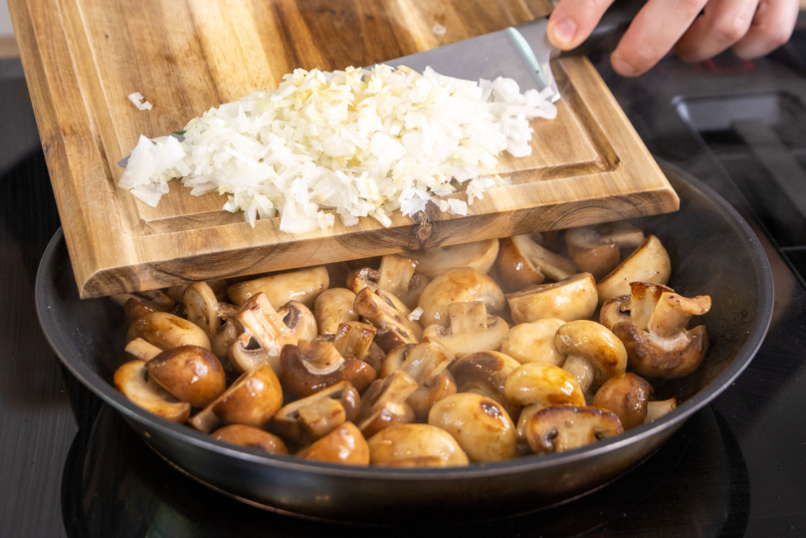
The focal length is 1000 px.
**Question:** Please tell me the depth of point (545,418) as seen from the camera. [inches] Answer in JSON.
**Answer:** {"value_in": 13.7}

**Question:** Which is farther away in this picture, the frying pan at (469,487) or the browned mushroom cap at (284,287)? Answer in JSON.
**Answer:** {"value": "browned mushroom cap"}

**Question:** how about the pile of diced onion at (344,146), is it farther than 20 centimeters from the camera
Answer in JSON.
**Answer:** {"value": true}

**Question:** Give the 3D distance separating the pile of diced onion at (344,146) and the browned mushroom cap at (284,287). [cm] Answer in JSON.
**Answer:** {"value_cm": 6.4}

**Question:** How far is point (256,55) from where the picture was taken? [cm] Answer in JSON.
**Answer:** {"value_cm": 49.5}

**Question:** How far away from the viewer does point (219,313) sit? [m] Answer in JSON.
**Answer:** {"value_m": 0.408}

